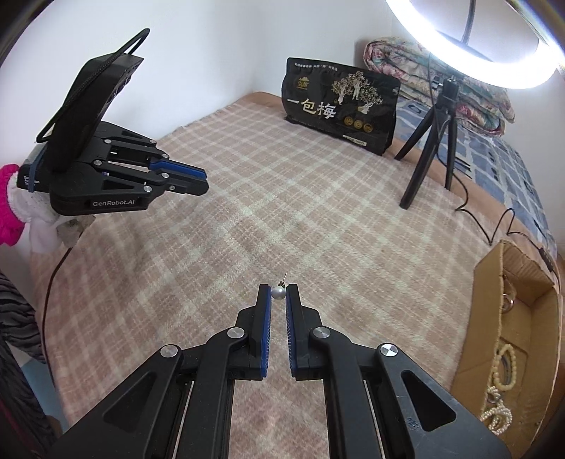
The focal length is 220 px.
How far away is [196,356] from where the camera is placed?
6.9 centimetres

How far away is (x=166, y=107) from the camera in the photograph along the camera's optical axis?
1.252ft

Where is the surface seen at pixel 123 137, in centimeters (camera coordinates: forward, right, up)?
(15.4, -14.8, 9.3)

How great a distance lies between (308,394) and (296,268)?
122 millimetres

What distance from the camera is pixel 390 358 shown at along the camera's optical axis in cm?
6.0

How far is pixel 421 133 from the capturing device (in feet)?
0.89

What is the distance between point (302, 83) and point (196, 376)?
461 millimetres

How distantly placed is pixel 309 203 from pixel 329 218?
0.03 metres

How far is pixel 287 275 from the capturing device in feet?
0.68

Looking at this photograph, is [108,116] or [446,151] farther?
[446,151]

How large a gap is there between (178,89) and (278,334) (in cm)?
51.3

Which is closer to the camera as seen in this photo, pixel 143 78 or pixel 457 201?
pixel 457 201

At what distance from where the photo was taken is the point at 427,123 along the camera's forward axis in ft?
0.80

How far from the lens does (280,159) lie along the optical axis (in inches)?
13.00

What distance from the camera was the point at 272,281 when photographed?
0.676ft

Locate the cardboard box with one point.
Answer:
[509,304]

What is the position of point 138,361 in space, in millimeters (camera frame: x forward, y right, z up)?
(152, -135, -123)

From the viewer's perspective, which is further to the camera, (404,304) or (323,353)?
(404,304)
